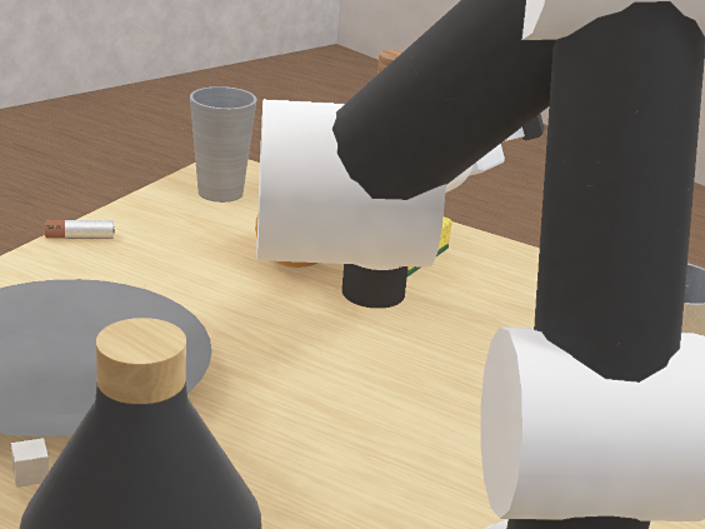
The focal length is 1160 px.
How far does the camera sit from the cube at (29,462) (inches)? Answer: Somewhere near 31.3 in.
From where this photo was taken, how far away is the cup at (221,140) (inches)? Answer: 47.4 in, roughly.
How far away does the battery at (79,229) sit from the point where this was shot (inches)? Answer: 44.6 in, roughly.
In terms of distance to the camera, which is greater: the point at (326,340) or the point at (213,123)? Answer: It's the point at (213,123).
How far does the point at (68,259) lie from the point of view of this shot (inches)? Answer: The camera is 43.4 in from the point at (68,259).
the point at (565,327) or the point at (109,214) nearer to camera Answer: The point at (565,327) is in front.
Identify whichever of the point at (686,318) and the point at (403,234) lies farther from the camera. Answer: I'd go with the point at (686,318).
If I drew a straight line from the point at (68,259) to the point at (565,327), how long would it be (inches)? Answer: My estimate is 24.5 in.
